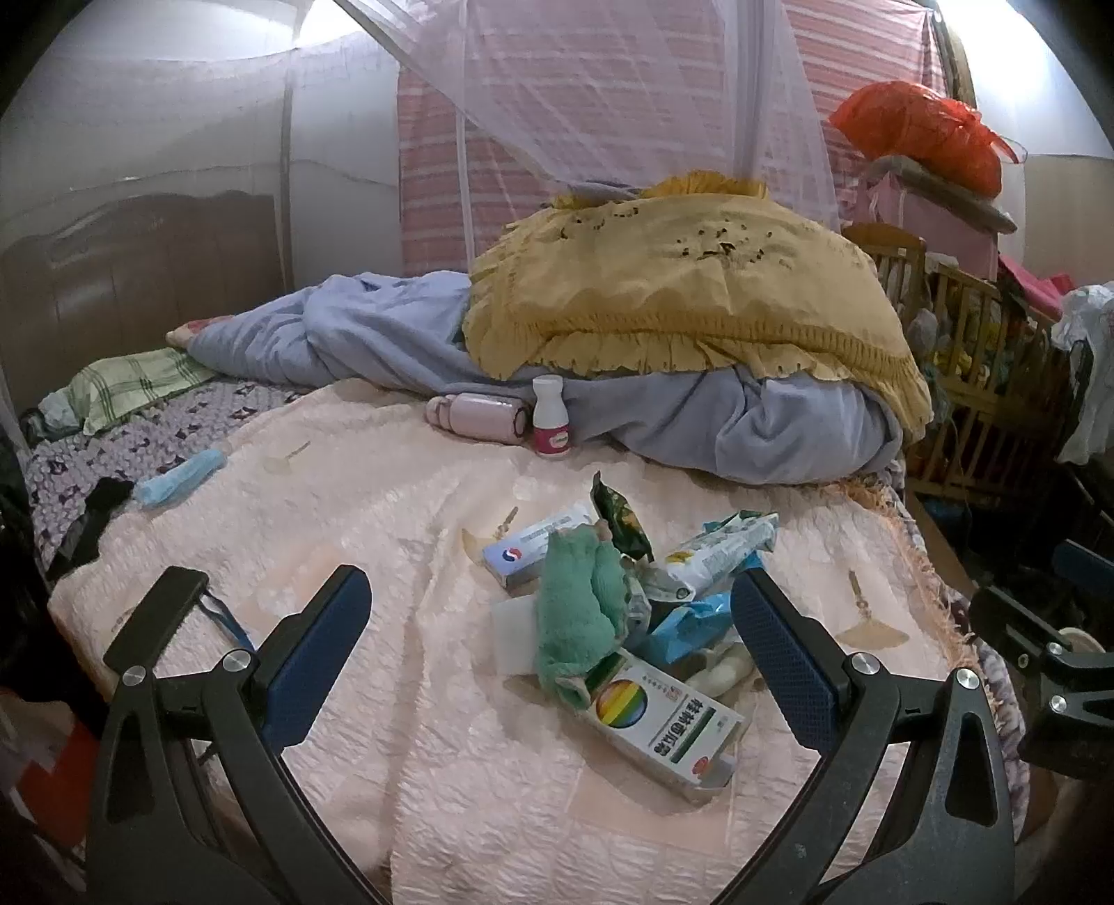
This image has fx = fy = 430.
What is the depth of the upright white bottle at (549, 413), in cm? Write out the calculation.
Actual size: about 10.7 cm
Edge pixels: (547, 374), (552, 454)
Apparent size = sqrt((552 - 547)^2 + (454 - 374)^2) = 80 px
Depth = focal length * actual size / apparent size = 430 * 10.7 / 80 = 57.5 cm
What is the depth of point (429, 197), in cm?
141.4
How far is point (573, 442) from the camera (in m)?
0.598
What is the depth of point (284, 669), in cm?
6.5
